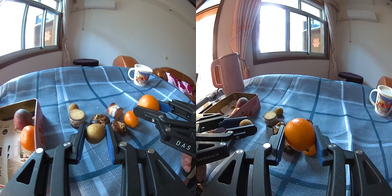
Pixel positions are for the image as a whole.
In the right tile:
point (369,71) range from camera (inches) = 63.9
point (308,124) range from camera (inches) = 3.9
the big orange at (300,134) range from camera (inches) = 3.5
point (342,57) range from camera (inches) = 81.5
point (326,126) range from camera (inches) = 8.7
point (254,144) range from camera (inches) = 6.8
